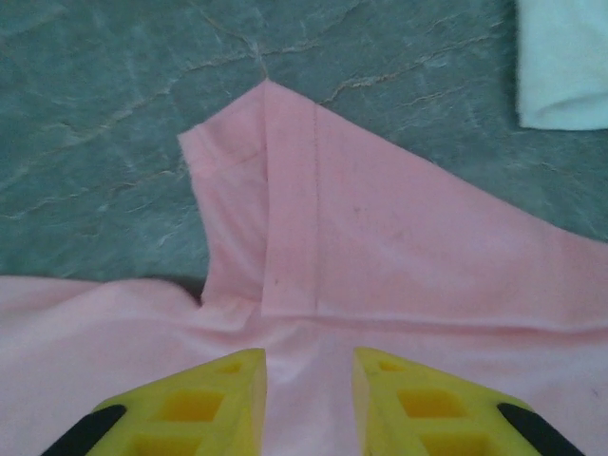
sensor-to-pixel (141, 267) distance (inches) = 7.4
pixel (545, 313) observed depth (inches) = 6.0
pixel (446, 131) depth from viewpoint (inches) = 6.3
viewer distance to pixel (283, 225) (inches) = 6.8
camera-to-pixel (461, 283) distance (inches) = 6.3
